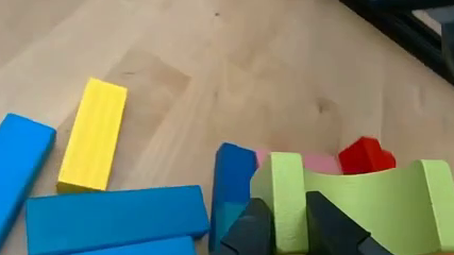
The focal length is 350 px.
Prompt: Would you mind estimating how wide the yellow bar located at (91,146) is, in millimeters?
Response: Approximately 23 mm.

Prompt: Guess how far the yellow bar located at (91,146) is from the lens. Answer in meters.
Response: It's roughly 0.19 m from the lens.

